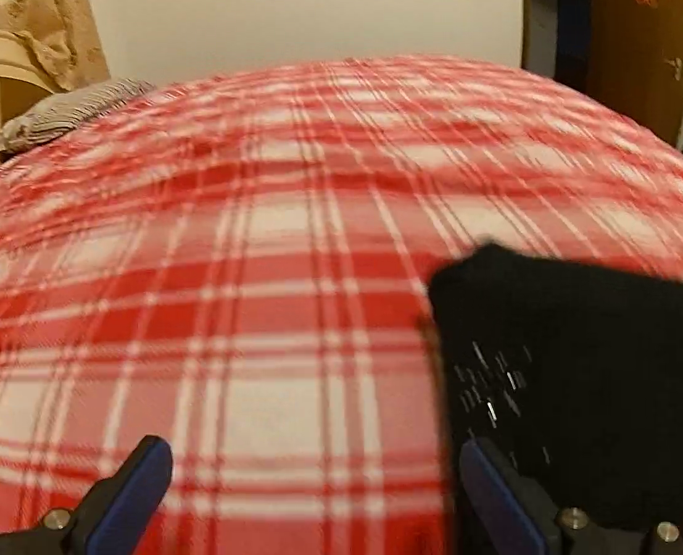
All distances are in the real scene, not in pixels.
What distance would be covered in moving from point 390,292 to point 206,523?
6.16 inches

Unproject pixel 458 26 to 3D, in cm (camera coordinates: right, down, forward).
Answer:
(74.0, -157.7, 188.8)

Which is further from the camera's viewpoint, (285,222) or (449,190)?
(449,190)

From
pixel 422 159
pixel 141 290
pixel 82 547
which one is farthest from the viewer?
pixel 422 159

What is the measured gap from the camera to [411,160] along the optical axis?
0.399 meters

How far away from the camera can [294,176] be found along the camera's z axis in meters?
0.352

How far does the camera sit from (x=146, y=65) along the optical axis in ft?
5.135

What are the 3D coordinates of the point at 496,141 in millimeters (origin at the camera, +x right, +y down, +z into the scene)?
(209, -188, 457)

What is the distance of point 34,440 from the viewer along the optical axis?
0.142m

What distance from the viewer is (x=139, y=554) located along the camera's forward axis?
0.110m

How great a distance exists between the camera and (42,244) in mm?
301

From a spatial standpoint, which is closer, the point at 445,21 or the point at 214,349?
the point at 214,349

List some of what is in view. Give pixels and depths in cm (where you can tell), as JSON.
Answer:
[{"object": "red-and-white plaid bedspread", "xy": [232, 297], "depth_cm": 21.9}, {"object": "black pants", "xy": [609, 383]}, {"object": "brown door", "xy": [633, 19]}, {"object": "grey pillow", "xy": [66, 112], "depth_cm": 83.3}]

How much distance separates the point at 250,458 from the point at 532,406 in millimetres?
127

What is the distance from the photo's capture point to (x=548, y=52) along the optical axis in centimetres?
324.9

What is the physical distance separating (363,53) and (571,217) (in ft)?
6.541

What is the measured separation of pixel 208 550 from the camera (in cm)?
11.5

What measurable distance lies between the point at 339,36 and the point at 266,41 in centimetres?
39.7
